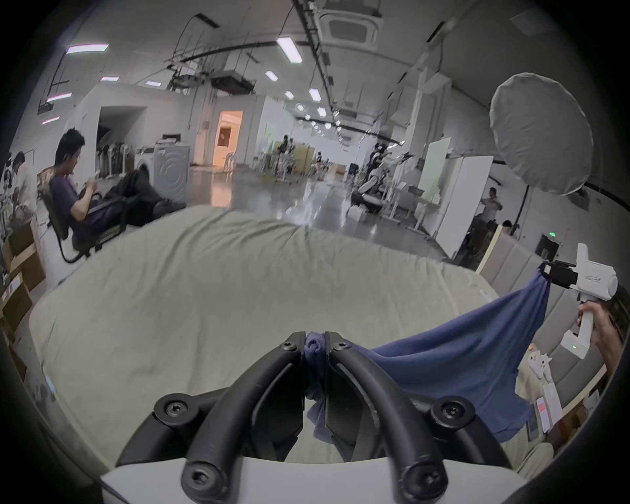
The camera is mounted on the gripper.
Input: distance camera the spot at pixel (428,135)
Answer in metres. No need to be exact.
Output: Around 4.4 m
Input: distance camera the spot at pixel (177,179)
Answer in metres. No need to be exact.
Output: Around 1.9 m
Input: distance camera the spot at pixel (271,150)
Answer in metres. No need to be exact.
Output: Around 6.3 m
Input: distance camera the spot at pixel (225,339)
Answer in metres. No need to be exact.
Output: Around 0.3 m
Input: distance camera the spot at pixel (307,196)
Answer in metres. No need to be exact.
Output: Around 4.2 m
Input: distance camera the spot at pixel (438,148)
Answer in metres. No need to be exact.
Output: Around 3.1 m
